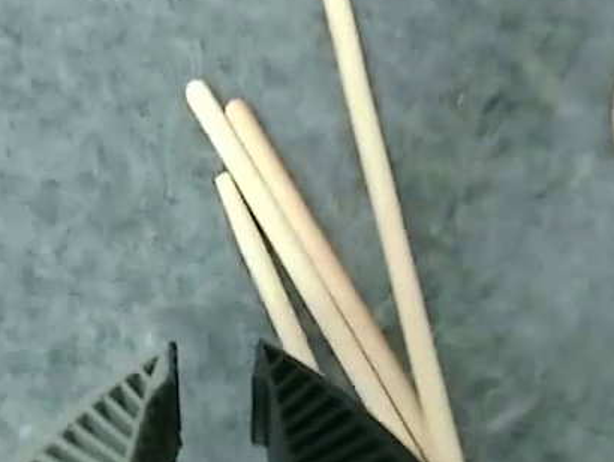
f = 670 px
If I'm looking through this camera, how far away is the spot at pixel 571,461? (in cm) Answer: Approximately 15.9 cm.
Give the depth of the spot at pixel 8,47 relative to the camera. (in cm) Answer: Approximately 15.6 cm.
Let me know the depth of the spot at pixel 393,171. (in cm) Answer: Approximately 16.4 cm.
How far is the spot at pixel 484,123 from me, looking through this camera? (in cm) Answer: Approximately 16.8 cm.
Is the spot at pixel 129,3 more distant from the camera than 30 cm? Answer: No.
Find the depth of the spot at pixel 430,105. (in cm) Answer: Approximately 16.7 cm.
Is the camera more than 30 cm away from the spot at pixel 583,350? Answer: No.
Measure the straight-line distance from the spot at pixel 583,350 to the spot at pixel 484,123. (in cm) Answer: Approximately 5.8 cm.
